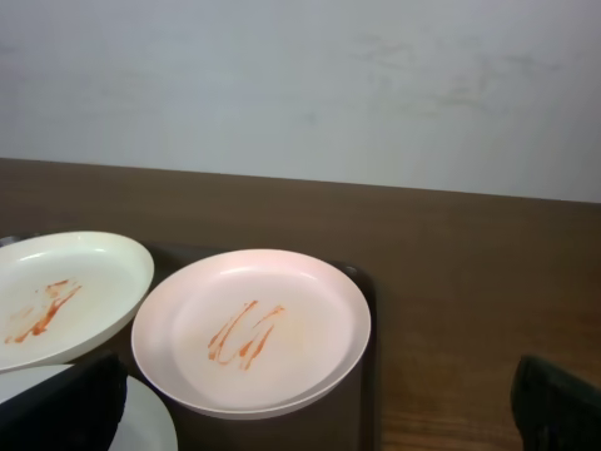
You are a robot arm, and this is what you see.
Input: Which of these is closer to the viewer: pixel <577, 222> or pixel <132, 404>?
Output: Pixel <132, 404>.
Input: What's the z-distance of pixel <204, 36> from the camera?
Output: 55.5 cm.
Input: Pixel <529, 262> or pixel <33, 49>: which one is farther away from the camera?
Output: Pixel <33, 49>.
